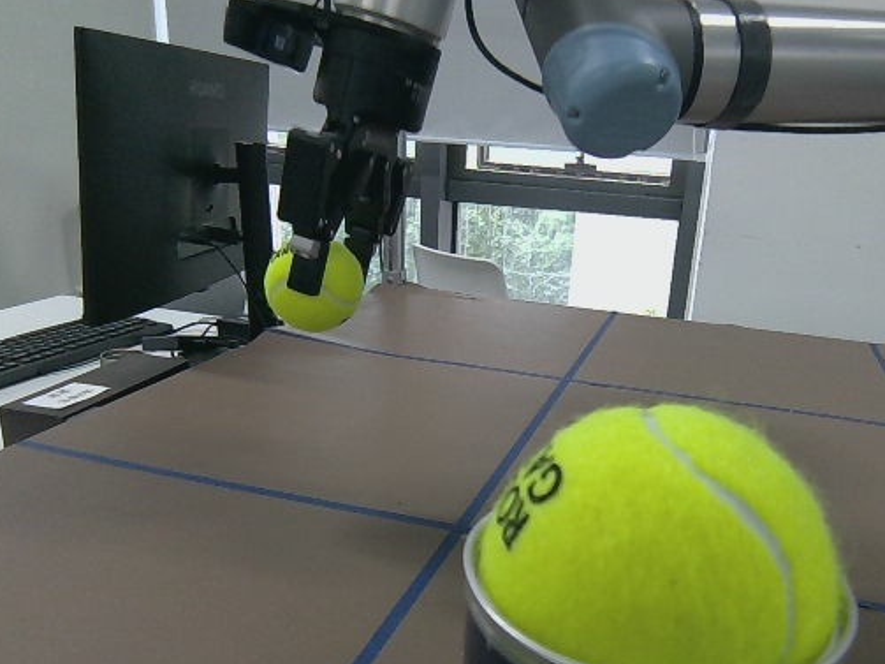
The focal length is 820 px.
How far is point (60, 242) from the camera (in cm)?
225.1
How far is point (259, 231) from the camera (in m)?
1.134
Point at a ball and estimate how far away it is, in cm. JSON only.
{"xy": [657, 548], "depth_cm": 13.3}
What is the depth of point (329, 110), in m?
0.527
